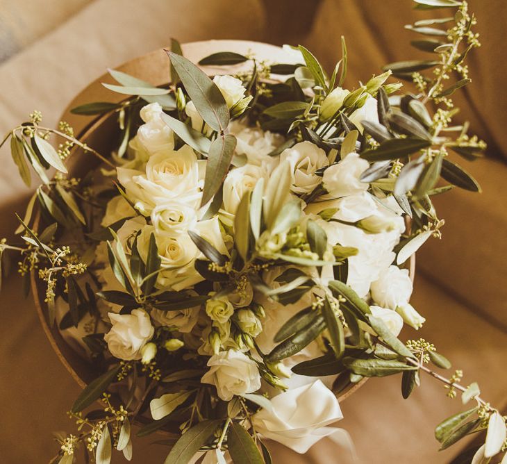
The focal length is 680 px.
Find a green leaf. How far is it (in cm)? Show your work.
Location: (202, 92)
Edges: (169, 50), (226, 128)
Span in pixels = sqrt((226 - 169)^2 + (128 - 50)^2) = 97 px
Real span ≈ 6.5 cm
Distance = focal length * real span / span in pixels = 680 * 6.5 / 97 = 45.6 cm
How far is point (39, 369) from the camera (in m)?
0.64
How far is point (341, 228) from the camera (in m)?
0.45
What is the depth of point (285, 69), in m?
0.54
